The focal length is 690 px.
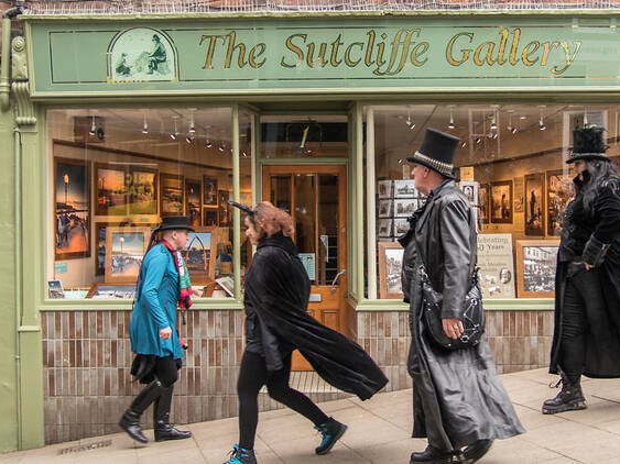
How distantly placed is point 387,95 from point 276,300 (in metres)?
2.93

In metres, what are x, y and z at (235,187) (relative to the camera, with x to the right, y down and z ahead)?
(-0.76, -0.45, 7.03)

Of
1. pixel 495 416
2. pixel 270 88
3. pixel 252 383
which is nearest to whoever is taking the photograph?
pixel 495 416

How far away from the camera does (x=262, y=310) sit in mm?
4683

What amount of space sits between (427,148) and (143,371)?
3.14 metres

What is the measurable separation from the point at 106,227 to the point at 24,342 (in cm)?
140

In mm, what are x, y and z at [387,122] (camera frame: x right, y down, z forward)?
(793, -1126, 7086)

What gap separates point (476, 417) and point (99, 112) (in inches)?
196

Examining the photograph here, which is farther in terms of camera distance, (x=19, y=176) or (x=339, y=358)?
(x=19, y=176)

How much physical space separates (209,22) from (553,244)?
412 centimetres

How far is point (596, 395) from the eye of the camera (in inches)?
222

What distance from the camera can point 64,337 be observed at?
6.79 metres

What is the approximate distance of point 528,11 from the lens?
260 inches

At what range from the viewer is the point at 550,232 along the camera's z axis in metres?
7.15

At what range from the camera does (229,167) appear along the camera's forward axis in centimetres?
712

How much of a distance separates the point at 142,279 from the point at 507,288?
11.8ft

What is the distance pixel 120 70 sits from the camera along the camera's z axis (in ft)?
22.2

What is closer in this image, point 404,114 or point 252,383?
point 252,383

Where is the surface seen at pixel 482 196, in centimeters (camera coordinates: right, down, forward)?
(179, -37, 714)

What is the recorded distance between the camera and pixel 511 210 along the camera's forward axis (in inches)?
280

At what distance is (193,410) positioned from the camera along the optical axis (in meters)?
6.80

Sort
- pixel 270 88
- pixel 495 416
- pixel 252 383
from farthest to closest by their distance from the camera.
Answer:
pixel 270 88
pixel 252 383
pixel 495 416

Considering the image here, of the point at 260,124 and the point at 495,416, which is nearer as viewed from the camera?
the point at 495,416
